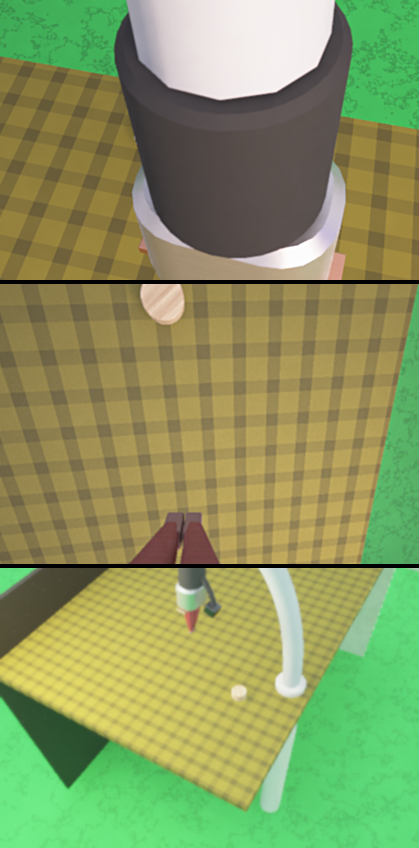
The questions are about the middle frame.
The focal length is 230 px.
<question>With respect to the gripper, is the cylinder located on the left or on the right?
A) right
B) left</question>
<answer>B) left</answer>
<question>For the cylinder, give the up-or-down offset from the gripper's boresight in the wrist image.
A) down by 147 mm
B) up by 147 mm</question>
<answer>B) up by 147 mm</answer>
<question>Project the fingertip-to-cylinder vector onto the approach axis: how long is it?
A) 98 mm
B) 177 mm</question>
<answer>B) 177 mm</answer>
